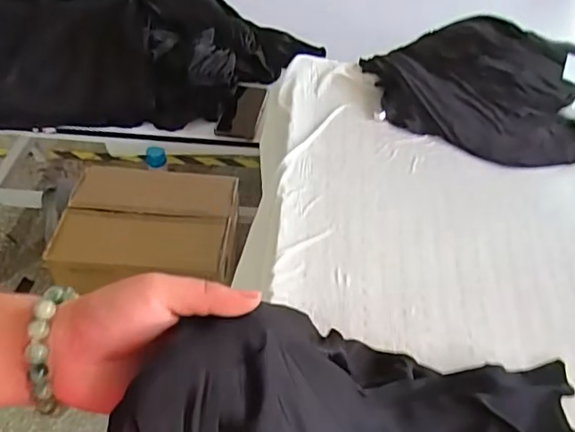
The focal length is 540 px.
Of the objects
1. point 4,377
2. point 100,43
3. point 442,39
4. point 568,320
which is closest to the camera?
point 4,377

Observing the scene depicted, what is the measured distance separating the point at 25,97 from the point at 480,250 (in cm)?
97.9

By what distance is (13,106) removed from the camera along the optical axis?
1.136 m

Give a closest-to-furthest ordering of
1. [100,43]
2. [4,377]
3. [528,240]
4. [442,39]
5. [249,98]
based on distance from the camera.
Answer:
[4,377], [528,240], [442,39], [249,98], [100,43]

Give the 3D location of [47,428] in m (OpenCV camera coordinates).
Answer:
(-0.621, 0.551, 1.422)

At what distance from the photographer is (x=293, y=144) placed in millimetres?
893

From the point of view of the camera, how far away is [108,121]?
3.632 ft

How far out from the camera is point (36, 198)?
185.8 cm

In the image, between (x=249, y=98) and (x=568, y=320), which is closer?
(x=568, y=320)

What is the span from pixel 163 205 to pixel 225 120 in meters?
0.525

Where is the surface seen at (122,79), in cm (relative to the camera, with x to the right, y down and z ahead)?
(-35.5, -29.3, 118.1)

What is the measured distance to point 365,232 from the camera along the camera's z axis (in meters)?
0.743

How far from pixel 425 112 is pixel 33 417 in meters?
1.257

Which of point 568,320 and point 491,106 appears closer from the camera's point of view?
point 568,320

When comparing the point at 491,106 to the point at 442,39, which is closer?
the point at 491,106

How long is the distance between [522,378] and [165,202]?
1.164 m

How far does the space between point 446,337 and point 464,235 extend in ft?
0.553

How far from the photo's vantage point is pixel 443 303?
67.5 centimetres

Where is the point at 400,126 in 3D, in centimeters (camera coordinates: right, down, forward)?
(19.0, -15.0, 90.6)

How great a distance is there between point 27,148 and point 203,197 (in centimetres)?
102.0

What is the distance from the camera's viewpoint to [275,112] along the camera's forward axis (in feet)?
3.537

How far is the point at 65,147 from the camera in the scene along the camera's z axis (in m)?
2.179

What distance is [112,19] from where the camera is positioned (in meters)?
1.268
